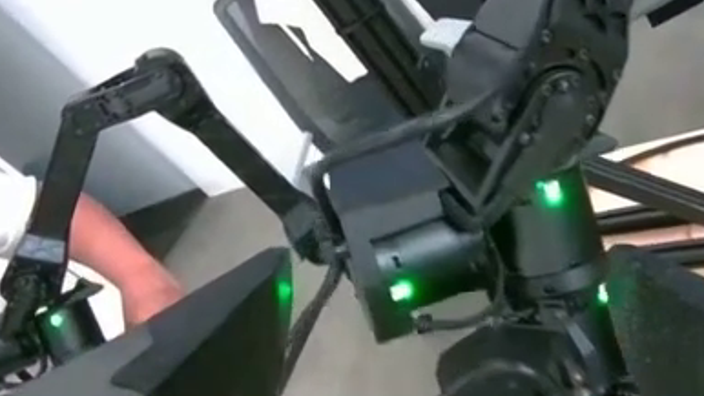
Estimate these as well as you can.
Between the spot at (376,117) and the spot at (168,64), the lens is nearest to the spot at (168,64).
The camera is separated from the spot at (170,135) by 394.6 cm.
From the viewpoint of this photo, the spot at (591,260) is 26.7 cm away.
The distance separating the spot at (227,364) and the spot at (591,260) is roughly 22.7 cm.
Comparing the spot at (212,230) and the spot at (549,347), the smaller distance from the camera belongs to the spot at (549,347).
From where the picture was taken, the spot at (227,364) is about 7.9 cm away.
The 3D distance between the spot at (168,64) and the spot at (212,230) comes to 340.6 cm.
